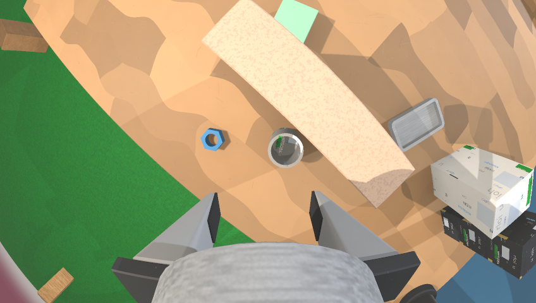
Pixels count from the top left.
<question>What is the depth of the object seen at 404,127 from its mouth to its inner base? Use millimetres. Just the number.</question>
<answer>8</answer>
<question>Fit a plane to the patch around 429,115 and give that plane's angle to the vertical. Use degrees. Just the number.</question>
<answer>90</answer>
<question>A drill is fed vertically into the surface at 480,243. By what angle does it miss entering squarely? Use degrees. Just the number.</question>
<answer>90</answer>
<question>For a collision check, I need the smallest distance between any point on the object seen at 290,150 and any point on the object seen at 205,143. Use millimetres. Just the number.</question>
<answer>58</answer>
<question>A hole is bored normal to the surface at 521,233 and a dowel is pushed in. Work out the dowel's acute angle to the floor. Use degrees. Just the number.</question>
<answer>14</answer>
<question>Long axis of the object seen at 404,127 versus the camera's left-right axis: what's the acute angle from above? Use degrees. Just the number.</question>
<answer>29</answer>
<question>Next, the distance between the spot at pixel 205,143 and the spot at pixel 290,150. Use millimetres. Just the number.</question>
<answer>107</answer>
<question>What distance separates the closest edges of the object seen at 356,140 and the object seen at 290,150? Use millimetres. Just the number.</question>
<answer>12</answer>
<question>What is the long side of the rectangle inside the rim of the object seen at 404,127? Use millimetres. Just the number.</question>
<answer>77</answer>
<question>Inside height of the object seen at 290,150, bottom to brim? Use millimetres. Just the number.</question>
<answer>42</answer>
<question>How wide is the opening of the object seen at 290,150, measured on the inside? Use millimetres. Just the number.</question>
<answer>32</answer>
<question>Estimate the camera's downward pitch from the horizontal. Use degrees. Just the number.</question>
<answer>76</answer>
